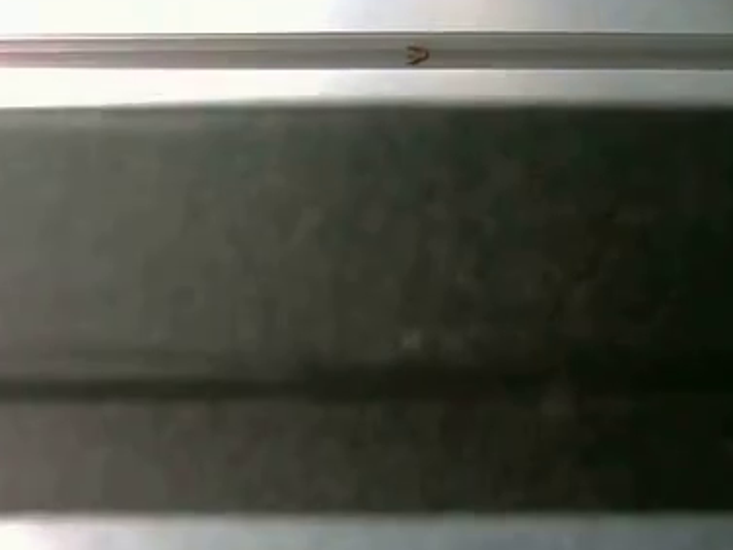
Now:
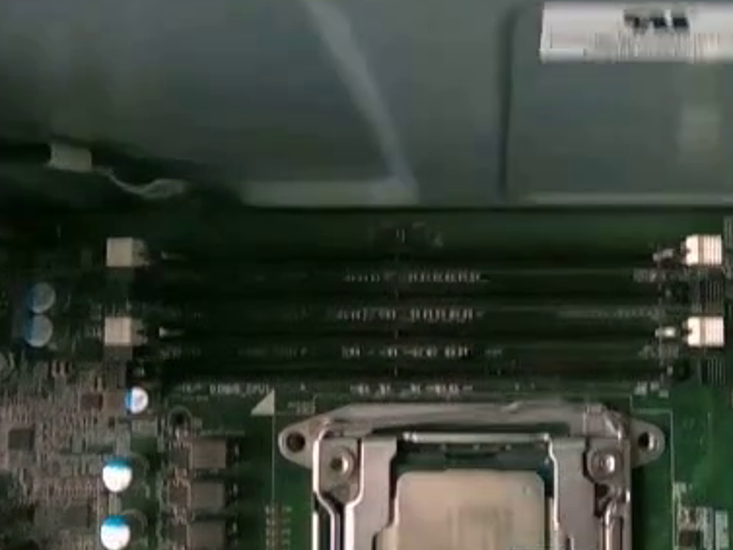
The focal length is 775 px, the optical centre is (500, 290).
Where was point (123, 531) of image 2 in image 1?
out of view
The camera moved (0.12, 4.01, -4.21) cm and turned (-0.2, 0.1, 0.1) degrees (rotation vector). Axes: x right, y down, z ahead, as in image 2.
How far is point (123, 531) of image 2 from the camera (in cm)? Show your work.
Same point in image 1: out of view, so can't triangulate
Depth by eye: about 19.5 cm
